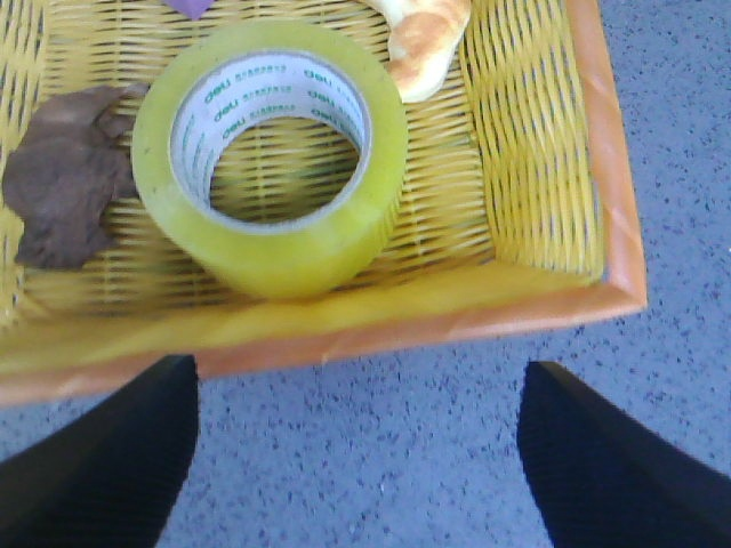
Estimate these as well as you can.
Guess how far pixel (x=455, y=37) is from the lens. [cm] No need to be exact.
27 cm
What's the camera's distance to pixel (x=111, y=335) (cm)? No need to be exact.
21 cm
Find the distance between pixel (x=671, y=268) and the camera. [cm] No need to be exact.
27 cm
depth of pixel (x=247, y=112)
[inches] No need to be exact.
10 in
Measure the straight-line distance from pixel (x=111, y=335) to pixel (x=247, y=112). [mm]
115 mm
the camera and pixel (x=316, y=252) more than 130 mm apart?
yes
